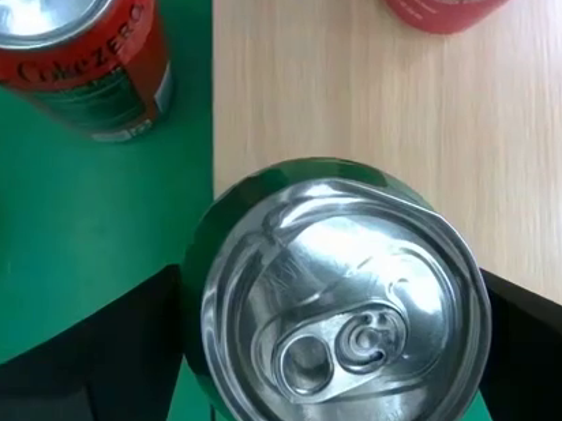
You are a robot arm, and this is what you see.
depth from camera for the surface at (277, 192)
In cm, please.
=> 7.8 cm
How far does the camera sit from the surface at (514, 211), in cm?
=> 21.9 cm
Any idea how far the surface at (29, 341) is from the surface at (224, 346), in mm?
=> 195 mm
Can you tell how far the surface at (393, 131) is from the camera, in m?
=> 0.210 m
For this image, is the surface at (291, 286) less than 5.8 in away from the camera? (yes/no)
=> yes
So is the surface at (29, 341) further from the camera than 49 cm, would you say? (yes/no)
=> no
